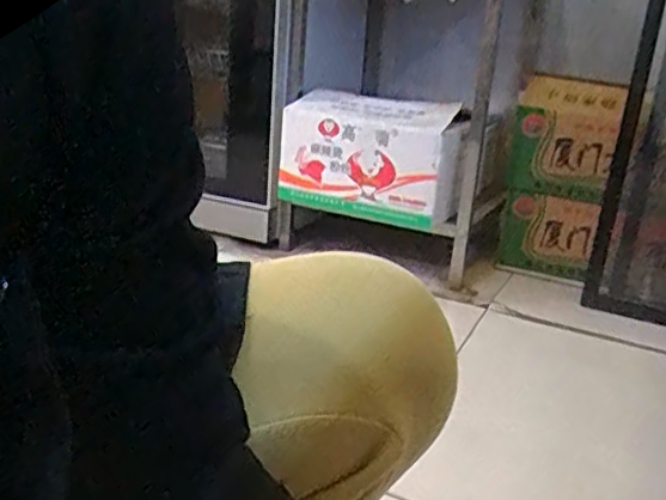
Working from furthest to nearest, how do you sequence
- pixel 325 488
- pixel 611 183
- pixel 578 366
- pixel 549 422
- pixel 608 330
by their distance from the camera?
pixel 611 183
pixel 608 330
pixel 578 366
pixel 549 422
pixel 325 488

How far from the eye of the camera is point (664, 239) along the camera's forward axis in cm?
152.8

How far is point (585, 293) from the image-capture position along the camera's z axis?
147.1 centimetres

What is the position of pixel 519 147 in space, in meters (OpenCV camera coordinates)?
(0.419, -0.230, 1.596)

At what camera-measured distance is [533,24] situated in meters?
1.695

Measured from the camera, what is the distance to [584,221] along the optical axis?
4.750ft

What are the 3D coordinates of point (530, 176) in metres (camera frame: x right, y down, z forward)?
(0.432, -0.161, 1.555)

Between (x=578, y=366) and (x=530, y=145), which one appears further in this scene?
(x=530, y=145)

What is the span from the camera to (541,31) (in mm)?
1688

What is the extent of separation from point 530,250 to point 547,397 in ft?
1.923

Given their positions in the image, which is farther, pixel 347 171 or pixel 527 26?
pixel 527 26

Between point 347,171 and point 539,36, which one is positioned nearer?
point 347,171

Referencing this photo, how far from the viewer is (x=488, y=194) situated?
1.712m

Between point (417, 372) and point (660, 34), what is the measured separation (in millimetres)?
1401

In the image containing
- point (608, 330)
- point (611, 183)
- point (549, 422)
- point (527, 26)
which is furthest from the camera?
point (527, 26)

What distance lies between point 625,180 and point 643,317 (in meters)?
0.311

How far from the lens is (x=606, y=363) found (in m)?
1.172

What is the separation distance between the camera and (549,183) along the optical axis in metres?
1.489

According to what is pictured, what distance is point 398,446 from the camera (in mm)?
396

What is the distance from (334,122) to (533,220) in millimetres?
512

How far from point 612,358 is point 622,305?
26.8 cm

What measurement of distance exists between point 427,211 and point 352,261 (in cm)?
94.9

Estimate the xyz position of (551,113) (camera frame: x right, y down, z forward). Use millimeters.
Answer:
(471, -295, 1528)
